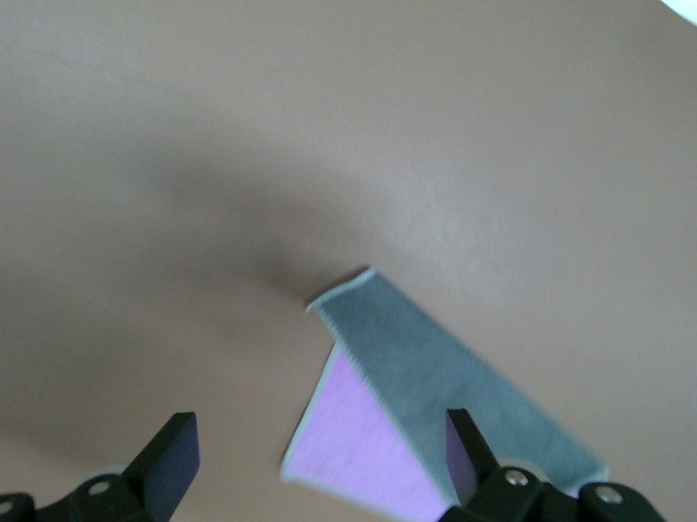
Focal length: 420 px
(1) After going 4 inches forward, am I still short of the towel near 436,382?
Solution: yep
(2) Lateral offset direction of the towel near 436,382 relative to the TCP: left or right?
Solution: right
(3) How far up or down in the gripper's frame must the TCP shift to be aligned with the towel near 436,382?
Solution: down by 1.8 inches
